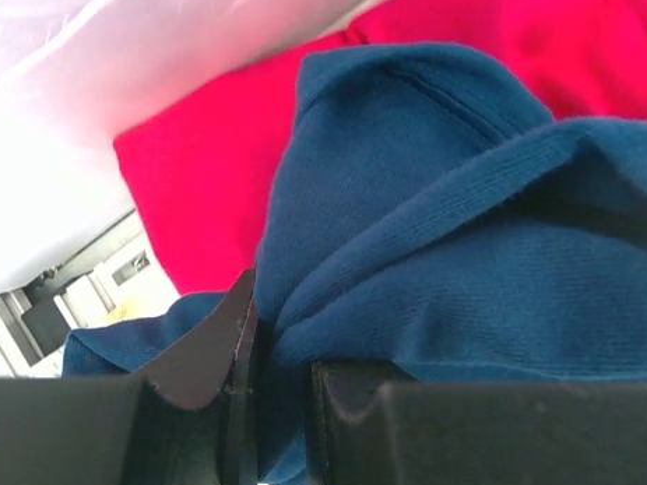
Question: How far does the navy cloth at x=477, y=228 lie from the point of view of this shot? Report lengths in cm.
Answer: approximately 10.4 cm

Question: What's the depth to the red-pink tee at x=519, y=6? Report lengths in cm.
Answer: approximately 16.9 cm

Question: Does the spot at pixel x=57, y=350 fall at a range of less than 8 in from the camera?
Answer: no

